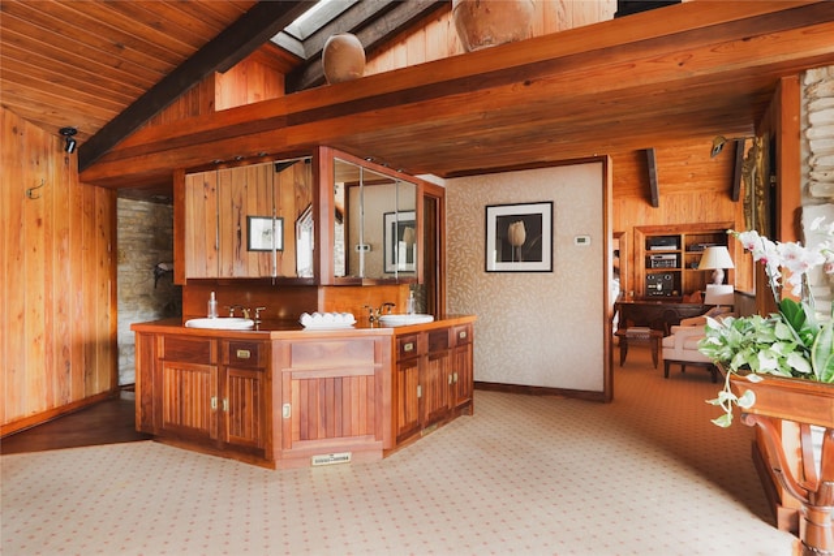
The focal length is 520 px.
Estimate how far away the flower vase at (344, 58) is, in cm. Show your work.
Edges: (343, 33), (343, 82)
Real size ≈ 34.0 cm
Apparent size = 82 - 33 = 49 px
Distance from the camera = focal length × real size / apparent size = 520 × 34.0 / 49 = 360.8 cm
